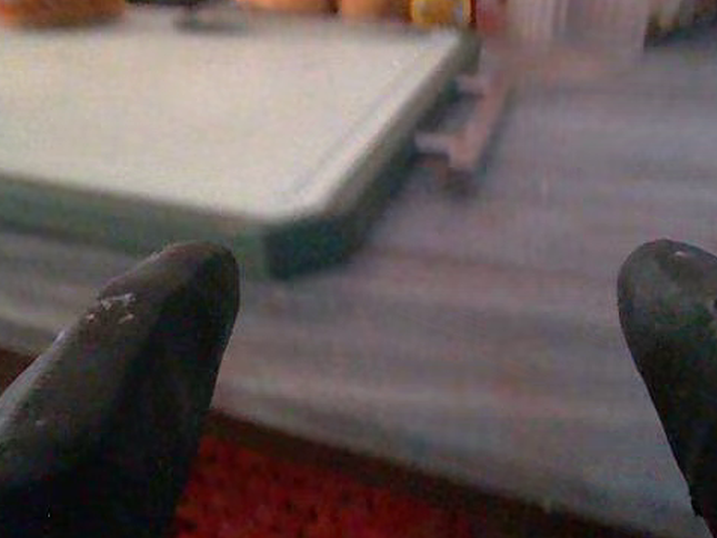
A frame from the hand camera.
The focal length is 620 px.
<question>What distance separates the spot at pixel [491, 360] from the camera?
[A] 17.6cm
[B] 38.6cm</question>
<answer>A</answer>
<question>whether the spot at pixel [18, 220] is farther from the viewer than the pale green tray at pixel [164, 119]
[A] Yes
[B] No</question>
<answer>B</answer>
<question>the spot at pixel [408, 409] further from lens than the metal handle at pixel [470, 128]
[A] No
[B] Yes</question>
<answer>A</answer>
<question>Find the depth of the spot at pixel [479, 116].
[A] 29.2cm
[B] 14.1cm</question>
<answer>A</answer>
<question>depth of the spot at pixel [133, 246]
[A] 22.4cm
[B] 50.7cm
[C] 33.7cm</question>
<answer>A</answer>
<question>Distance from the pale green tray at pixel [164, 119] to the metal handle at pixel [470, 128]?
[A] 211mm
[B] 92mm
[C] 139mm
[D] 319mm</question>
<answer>C</answer>
